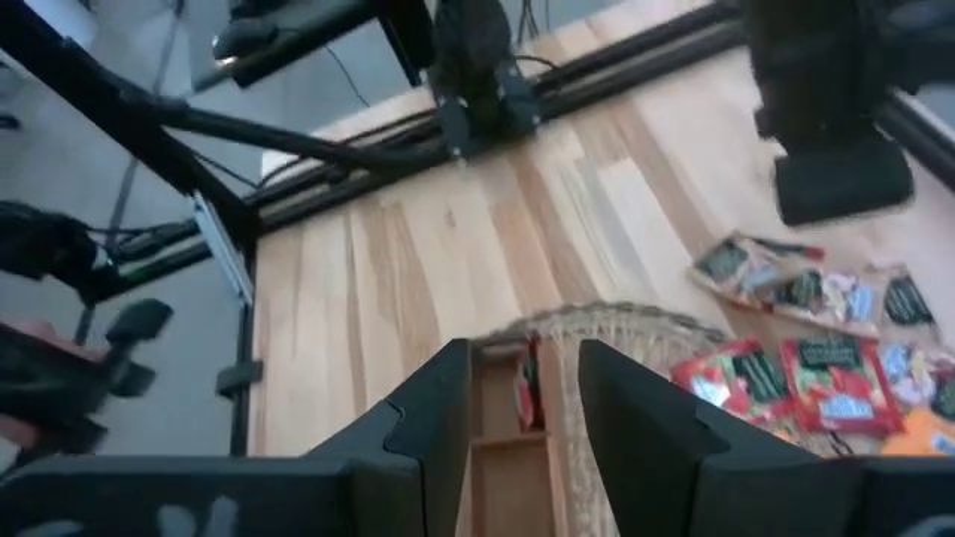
If the goal is to move the gripper away from the red strawberry sachet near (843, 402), is the correct sideways direction left or right? -> left
Which way — right or left — should the gripper move to back off from the green label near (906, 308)? -> left
Moving the green label toward the red strawberry sachet: up or down, as seen in the picture? -> down
